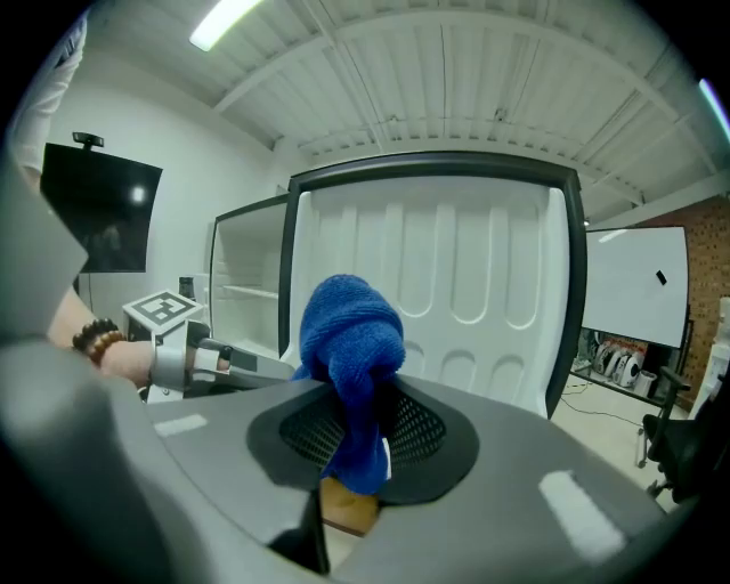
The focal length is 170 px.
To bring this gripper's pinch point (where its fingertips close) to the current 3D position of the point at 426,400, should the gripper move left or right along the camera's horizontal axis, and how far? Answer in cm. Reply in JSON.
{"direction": "right", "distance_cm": 3.3}

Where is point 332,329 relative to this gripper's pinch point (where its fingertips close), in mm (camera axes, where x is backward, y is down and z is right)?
(24, -32, -11)

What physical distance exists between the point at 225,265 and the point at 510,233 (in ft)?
2.283

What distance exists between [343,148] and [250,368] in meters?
2.892

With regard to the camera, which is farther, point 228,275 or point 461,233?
point 228,275

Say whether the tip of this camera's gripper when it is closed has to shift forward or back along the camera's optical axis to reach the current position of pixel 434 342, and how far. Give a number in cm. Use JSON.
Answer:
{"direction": "forward", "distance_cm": 9.0}

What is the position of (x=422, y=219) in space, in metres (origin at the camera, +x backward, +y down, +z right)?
(-0.197, -0.082, 0.067)

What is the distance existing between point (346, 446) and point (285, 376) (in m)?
0.101

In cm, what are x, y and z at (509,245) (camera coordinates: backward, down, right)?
(-16.8, -4.9, 16.7)

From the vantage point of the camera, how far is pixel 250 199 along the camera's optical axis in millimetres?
1694

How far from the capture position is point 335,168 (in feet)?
0.704

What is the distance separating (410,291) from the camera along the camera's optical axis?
204mm

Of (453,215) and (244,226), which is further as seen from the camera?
(244,226)

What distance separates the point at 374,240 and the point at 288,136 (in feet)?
9.173

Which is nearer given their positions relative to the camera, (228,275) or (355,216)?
(355,216)

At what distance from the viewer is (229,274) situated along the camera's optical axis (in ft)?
1.572

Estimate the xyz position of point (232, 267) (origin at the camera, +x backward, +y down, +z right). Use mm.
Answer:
(-485, -64, -452)

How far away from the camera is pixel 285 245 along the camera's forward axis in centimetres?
24.2

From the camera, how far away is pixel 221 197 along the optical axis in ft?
4.505

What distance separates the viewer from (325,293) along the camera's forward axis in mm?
96

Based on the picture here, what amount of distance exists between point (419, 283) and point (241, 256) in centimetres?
59.6

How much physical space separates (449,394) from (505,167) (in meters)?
0.243

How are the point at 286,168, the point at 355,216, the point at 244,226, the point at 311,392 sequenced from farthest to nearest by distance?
the point at 286,168
the point at 244,226
the point at 355,216
the point at 311,392

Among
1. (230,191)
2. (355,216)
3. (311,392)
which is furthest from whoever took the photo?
(230,191)

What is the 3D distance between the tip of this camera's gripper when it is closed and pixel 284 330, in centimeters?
18.6

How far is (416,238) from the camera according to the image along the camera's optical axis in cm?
20.0

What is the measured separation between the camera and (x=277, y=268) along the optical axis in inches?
23.26
